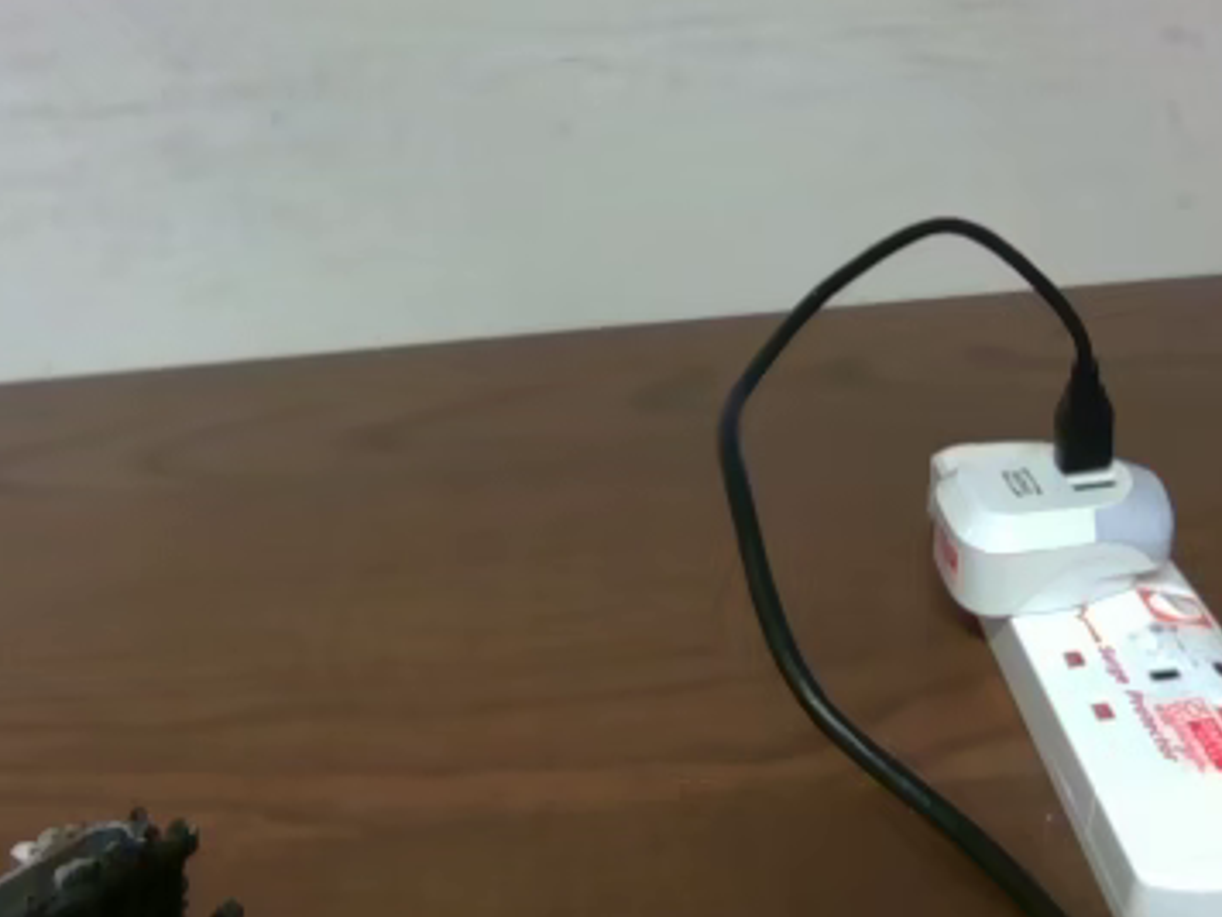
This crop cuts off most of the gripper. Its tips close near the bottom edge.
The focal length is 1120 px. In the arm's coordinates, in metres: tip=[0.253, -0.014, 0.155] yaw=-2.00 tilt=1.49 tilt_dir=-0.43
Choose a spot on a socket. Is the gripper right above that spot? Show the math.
Socket: at (1158, 753)
Where the gripper would land: below the image
Offset right in the image ≈ 0.109 m
Offset up in the image ≈ 0.150 m
Image right, in the arm's axes = (cos(yaw), sin(yaw)) = (cos(-2.00), sin(-2.00)) = (-0.416, -0.909)
Image up, in the arm's axes = (-sin(yaw), cos(yaw)) = (0.909, -0.416)
Move = offset right × image right + offset up × image up = 0.109 × (-0.416, -0.909) + 0.150 × (0.909, -0.416) = (0.091, -0.161) m
Goal = tip + move = (0.253, -0.014) + (0.091, -0.161) = (0.344, -0.175) m
Length of the move = √(0.091² + (-0.161)²) = 0.185 m
Lined up (within 0.02 m)? 0.185 ≥ 0.02, so no
